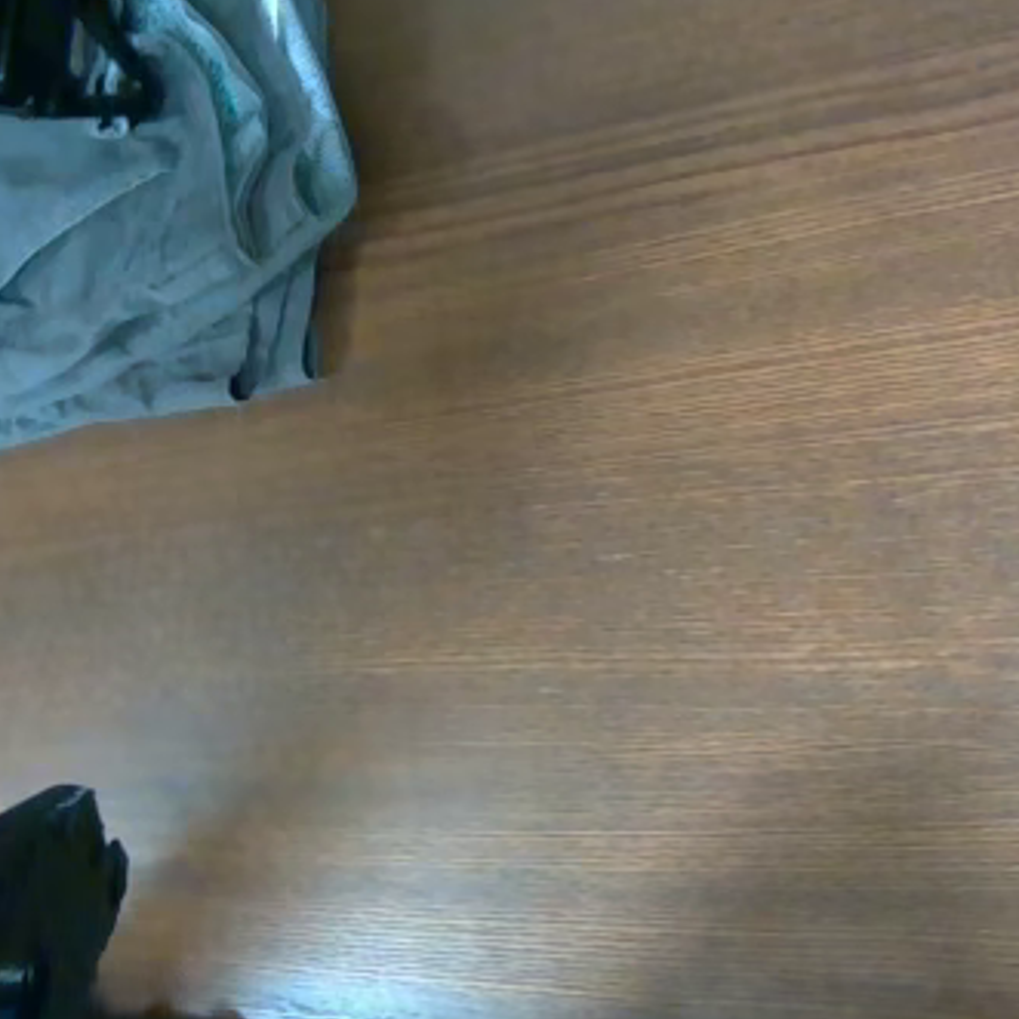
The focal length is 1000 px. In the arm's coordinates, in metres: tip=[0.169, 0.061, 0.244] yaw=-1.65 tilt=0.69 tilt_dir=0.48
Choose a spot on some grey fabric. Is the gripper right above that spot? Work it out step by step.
Grey fabric: at (112, 250)
Spot straight below the gripper: (889, 684)
Gap right in the picture ~ -0.323 m
Gap up in the picture ~ 0.183 m
Picture right, in the arm's axes = (cos(yaw), sin(yaw)) = (cos(-1.65), sin(-1.65)) = (-0.079, -0.997)
Picture up, in the arm's axes = (-sin(yaw), cos(yaw)) = (0.997, -0.079)
Move = gap right * picture right + gap up * picture up = -0.323 * (-0.079, -0.997) + 0.183 * (0.997, -0.079) = (0.208, 0.308) m
New position = tip + move = (0.169, 0.061) + (0.208, 0.308) = (0.377, 0.369) m
Distance to move = sqrt(0.208**2 + 0.308**2) = 0.372 m
Lined up (within 0.02 m)? 0.372 >= 0.02, so no
